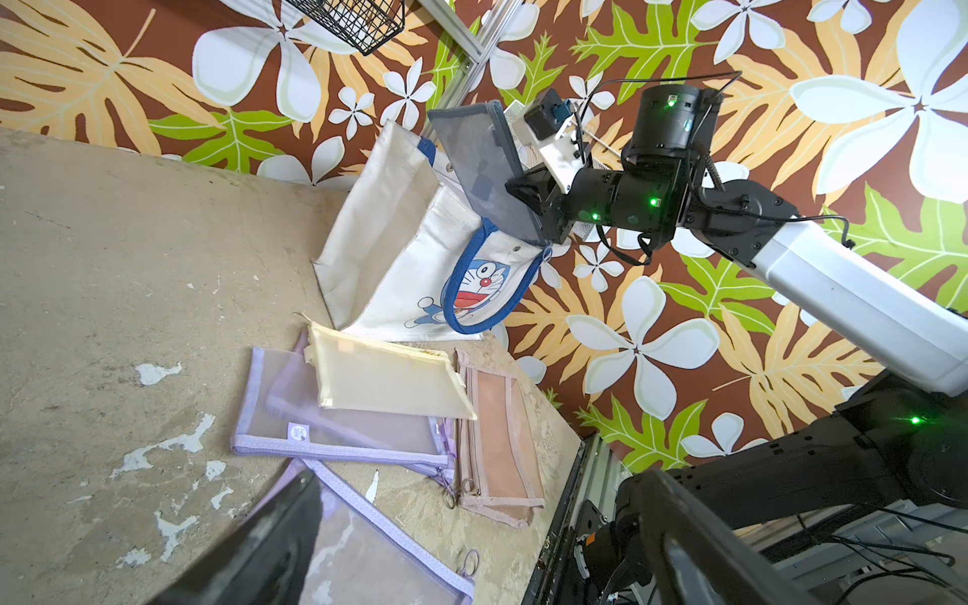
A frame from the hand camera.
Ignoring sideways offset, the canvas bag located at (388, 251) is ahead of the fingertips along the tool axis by 0.350 metres.
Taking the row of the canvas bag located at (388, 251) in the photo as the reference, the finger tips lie below it.
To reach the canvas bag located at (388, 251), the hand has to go left.
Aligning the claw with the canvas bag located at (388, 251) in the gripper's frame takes 0.119 metres left and 0.057 metres down.
